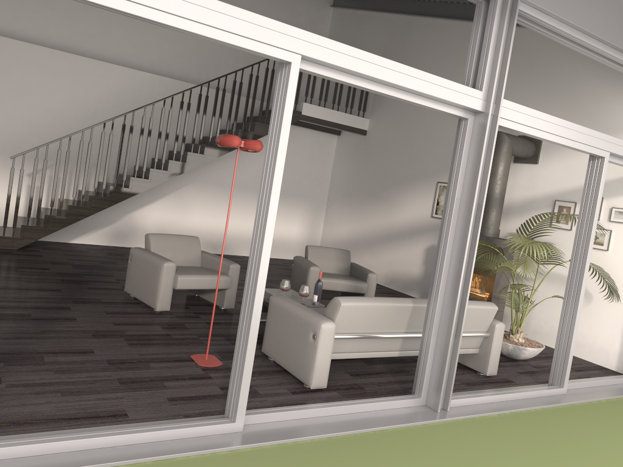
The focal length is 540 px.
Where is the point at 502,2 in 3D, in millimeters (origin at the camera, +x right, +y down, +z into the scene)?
(1355, -1492, 3830)

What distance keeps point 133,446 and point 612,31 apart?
4679 millimetres

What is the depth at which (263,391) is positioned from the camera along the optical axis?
3853 millimetres

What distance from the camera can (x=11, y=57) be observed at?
8.09m

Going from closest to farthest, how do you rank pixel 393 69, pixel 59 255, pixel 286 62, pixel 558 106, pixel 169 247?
1. pixel 286 62
2. pixel 393 69
3. pixel 169 247
4. pixel 558 106
5. pixel 59 255

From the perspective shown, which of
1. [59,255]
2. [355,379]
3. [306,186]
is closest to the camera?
[355,379]

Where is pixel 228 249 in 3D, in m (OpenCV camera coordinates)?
(-1.59, 0.71, 10.31)

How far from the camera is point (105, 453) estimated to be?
268cm

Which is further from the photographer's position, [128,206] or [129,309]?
[128,206]

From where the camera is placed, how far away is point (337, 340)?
4.15 metres

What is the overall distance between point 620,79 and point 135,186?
6.75 m

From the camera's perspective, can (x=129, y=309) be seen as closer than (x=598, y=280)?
Yes

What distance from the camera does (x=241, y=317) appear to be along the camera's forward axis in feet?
10.5

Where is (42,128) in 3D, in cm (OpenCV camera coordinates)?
(-420, -131, 841)

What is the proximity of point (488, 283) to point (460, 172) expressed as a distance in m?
3.78

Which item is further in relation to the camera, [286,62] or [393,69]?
[393,69]

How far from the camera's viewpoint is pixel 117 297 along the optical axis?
19.1ft

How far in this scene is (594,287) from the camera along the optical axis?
6376mm

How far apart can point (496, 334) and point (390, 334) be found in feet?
4.05

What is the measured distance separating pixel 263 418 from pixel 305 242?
7923mm

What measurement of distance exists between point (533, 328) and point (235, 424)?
5.10 metres

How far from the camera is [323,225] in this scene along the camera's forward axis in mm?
11346

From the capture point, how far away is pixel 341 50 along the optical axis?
3.18 m
